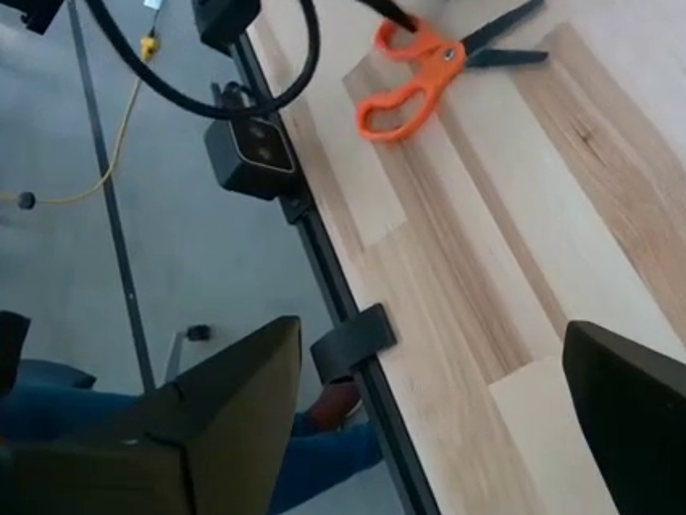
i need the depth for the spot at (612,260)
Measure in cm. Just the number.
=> 22.4
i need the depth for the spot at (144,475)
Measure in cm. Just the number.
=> 5.3
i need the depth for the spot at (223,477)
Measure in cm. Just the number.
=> 7.1
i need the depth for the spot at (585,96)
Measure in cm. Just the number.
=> 23.8
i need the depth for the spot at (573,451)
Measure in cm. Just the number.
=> 22.7
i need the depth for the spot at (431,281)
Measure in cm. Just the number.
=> 28.2
